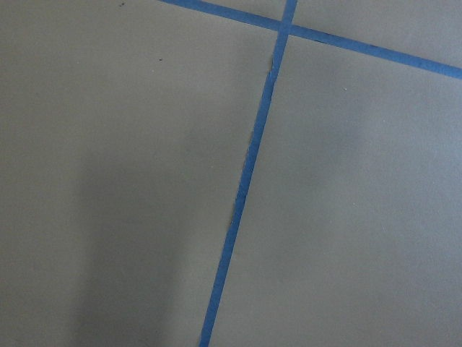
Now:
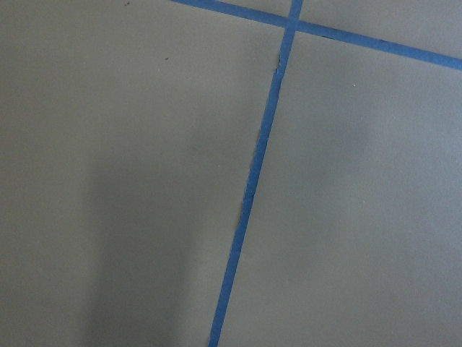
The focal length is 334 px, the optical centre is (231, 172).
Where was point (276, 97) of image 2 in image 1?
[269, 100]
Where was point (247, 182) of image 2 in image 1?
[240, 183]
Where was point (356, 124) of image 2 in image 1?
[347, 127]
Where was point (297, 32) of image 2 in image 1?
[289, 36]
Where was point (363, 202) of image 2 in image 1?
[353, 203]
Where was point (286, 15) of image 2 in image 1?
[280, 19]
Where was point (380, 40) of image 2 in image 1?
[371, 46]
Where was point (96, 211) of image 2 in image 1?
[88, 210]
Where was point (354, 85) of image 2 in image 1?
[345, 89]
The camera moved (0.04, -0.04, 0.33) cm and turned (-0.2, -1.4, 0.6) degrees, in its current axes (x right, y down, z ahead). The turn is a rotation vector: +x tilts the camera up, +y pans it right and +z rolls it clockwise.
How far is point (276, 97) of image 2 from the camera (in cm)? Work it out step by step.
Same point in image 1: (269, 100)
Lens distortion: small
With the camera's turn undone = (269, 100) rotated by (0.2, 1.4, -0.6) degrees = (277, 98)
Parallax in x = 277 - 276 = 1 px, too small to triangulate
Depth by eye ≈ 32.3 cm
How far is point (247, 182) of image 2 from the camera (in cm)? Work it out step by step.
Same point in image 1: (240, 183)
Lens distortion: small
With the camera's turn undone = (240, 183) rotated by (0.2, 1.4, -0.6) degrees = (248, 182)
Parallax in x = 248 - 247 = 1 px, too small to triangulate
Depth by eye ≈ 32.6 cm
